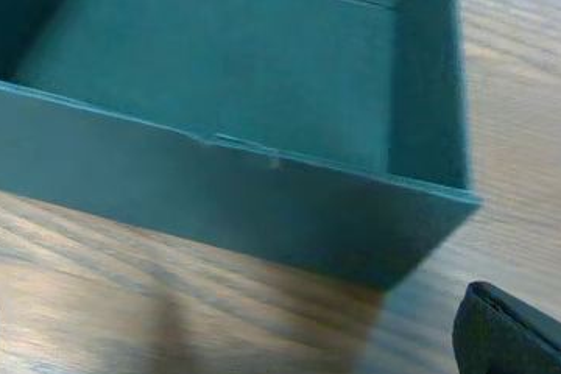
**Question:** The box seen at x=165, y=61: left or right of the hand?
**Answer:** left

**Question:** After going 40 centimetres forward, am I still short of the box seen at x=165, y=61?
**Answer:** no

